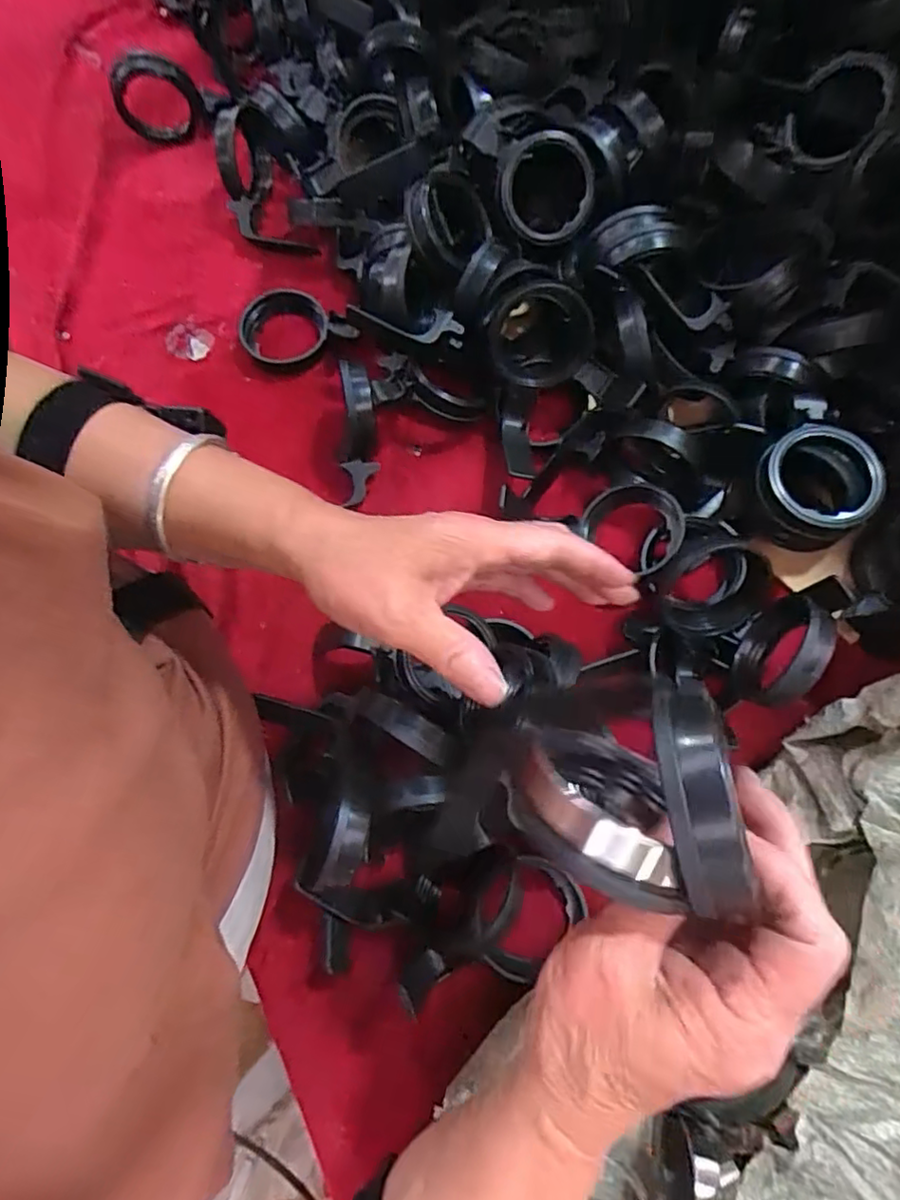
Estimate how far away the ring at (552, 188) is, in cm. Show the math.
Edges: (546, 129), (546, 247)
True size ≈ 8.6 cm
Size in the image = 247 - 129 = 118 px
Focal length ≈ 620 px
Depth = focal length × true size / size in the image = 620 × 8.6 / 118 = 45.2 cm
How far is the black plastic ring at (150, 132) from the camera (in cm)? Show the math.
Edges: (112, 99), (203, 99)
True size ≈ 8.5 cm
Size in the image = 203 - 112 = 91 px
Depth = focal length × true size / size in the image = 620 × 8.5 / 91 = 57.9 cm
